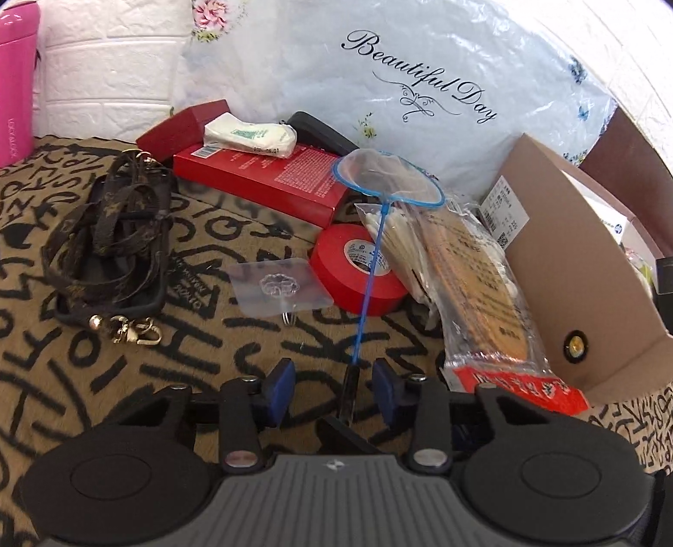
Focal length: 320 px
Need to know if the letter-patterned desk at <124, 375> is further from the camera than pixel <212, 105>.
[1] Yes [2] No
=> 2
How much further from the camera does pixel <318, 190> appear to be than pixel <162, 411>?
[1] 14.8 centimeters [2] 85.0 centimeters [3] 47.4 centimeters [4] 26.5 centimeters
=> 1
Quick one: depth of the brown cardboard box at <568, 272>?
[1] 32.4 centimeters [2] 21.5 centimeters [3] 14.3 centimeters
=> 2
